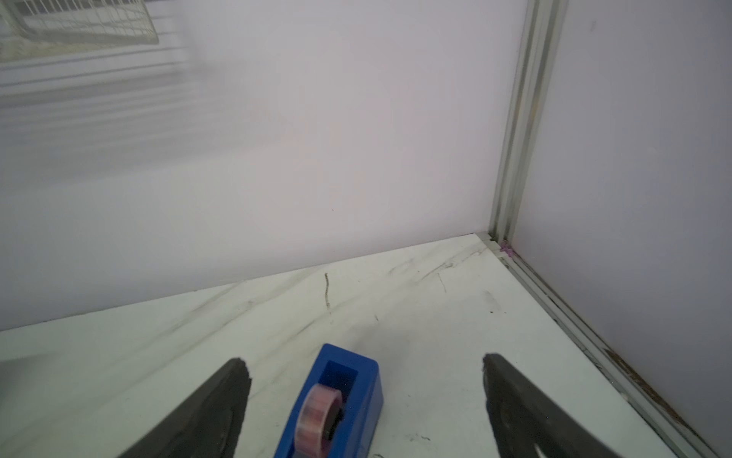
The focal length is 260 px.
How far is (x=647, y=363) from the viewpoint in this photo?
273mm

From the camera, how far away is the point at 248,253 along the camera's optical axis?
431 millimetres

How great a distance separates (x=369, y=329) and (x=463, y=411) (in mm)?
129

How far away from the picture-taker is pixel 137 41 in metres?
0.271

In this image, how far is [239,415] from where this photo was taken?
91 millimetres

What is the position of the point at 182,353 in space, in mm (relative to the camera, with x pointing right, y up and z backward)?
(-231, -156, -330)

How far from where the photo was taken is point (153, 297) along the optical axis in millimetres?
443

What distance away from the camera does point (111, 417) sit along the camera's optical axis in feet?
0.910

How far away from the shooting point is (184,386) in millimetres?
296

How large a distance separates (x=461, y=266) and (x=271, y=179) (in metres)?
0.321

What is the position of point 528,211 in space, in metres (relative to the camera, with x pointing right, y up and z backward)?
(0.278, 0.019, -0.427)

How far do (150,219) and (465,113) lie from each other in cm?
49.6

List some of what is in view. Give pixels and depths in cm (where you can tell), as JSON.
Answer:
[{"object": "blue tape dispenser", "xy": [369, 393], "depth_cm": 21.5}, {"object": "wire basket", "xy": [74, 19]}]

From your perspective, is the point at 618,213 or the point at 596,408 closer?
the point at 596,408

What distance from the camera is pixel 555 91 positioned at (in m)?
0.346

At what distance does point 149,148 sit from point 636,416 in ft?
1.979

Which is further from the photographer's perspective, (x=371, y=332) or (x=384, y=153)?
(x=384, y=153)

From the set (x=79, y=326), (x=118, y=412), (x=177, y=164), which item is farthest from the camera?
(x=79, y=326)
